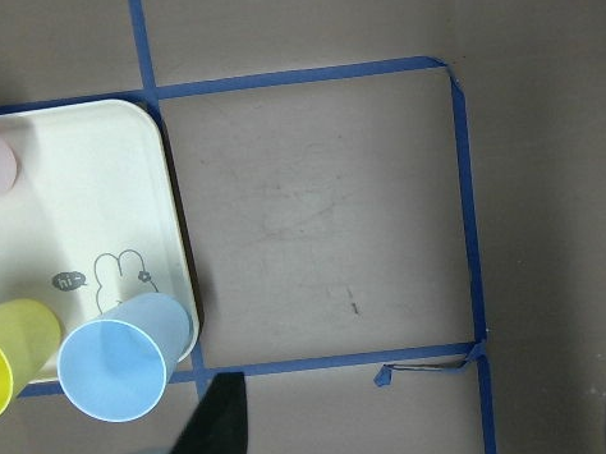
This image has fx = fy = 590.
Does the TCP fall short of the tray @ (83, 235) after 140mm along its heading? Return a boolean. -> true
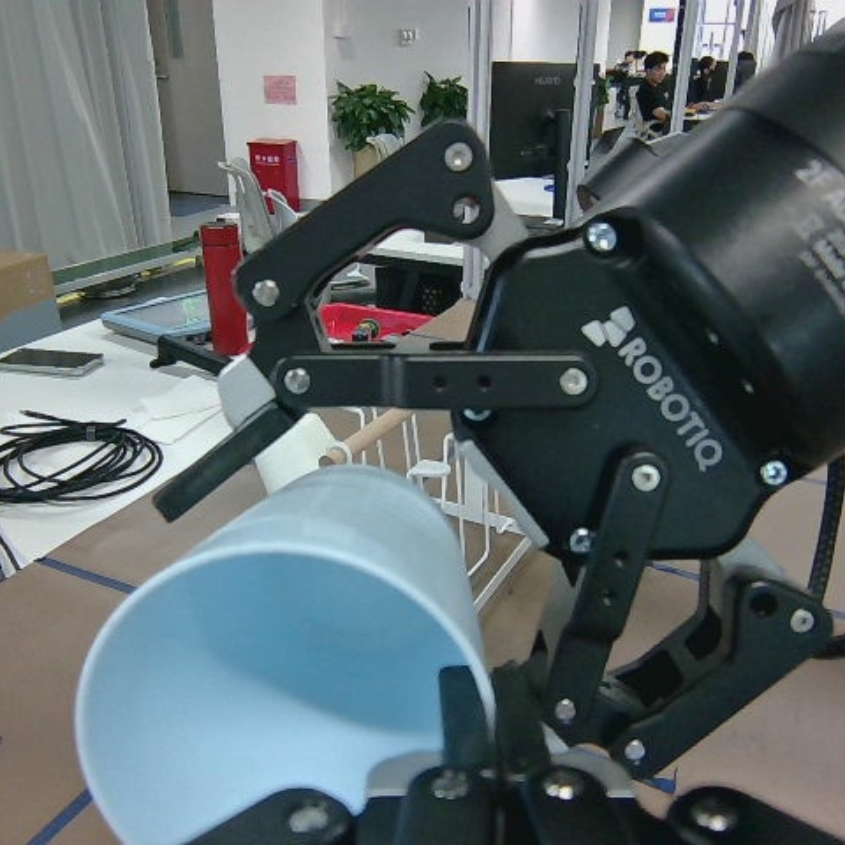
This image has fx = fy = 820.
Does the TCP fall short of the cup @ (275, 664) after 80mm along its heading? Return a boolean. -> false
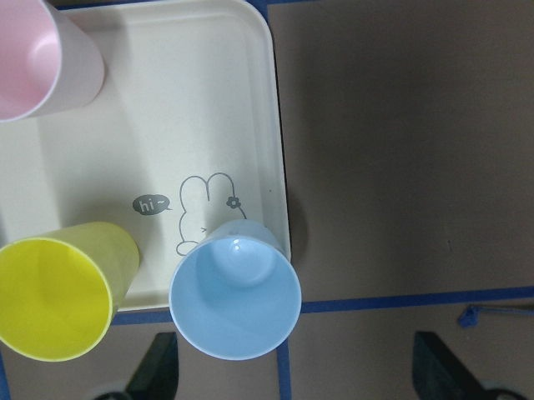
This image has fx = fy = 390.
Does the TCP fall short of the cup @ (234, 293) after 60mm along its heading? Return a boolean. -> true
